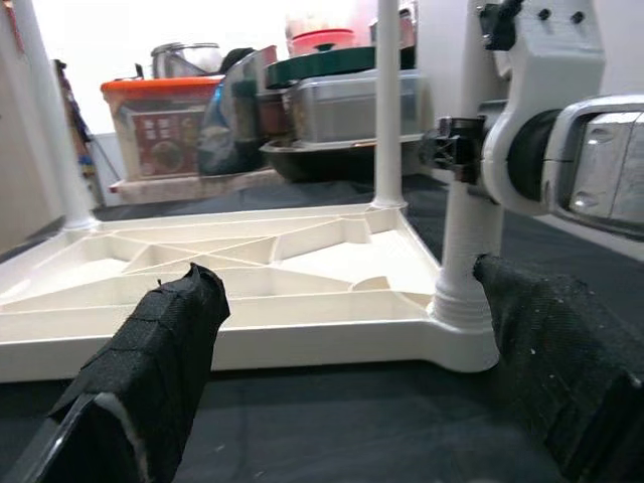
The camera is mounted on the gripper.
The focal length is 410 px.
In this image, the spot at pixel (151, 208) is behind the spot at pixel (506, 48) by roughly 57.2 centimetres.
Comparing how far the spot at pixel (330, 422) and the spot at pixel (398, 341) are from the camera, the nearer is the spot at pixel (330, 422).
The camera's distance to the spot at pixel (141, 104) comes out to 108.9 centimetres.
